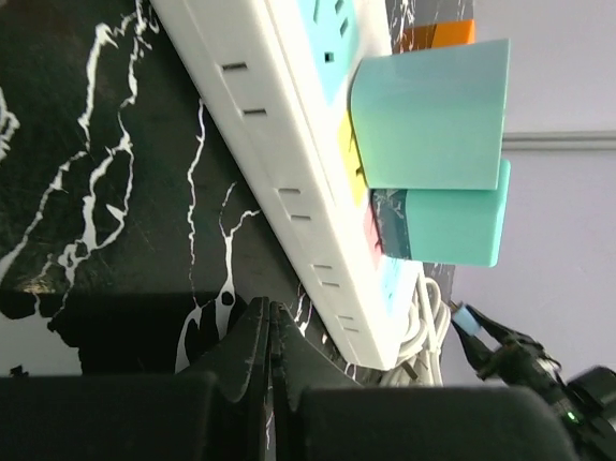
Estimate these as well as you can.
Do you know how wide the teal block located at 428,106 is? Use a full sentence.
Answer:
In reality, the teal block located at 428,106 is 4.1 centimeters wide.
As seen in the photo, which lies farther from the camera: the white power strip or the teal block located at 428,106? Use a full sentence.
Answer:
In this photo, of the white power strip and the teal block located at 428,106, the more distant one is the teal block.
